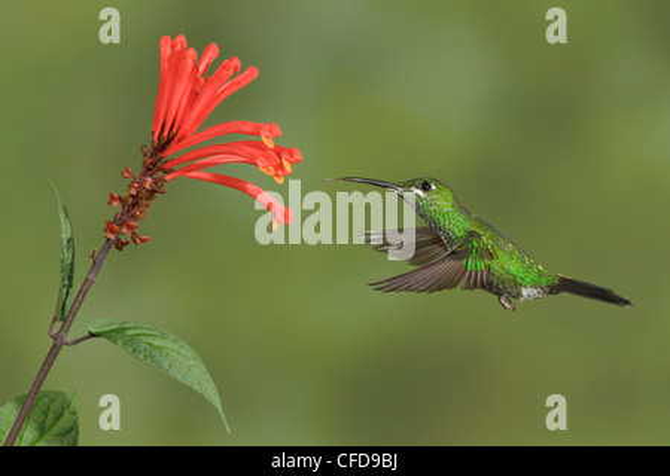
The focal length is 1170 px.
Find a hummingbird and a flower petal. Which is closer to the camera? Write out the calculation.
Hummingbird: pixel (468, 252), depth: about 52.0 cm
Flower petal: pixel (224, 131), depth: about 42.4 cm
Compare the depths: 42.4 < 52.0
Answer: flower petal
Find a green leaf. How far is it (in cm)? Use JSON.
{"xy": [161, 354], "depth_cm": 38.2}
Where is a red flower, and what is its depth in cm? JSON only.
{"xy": [183, 134], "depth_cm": 42.3}
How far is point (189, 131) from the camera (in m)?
0.424
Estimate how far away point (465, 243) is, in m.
0.526
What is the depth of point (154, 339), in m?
0.388
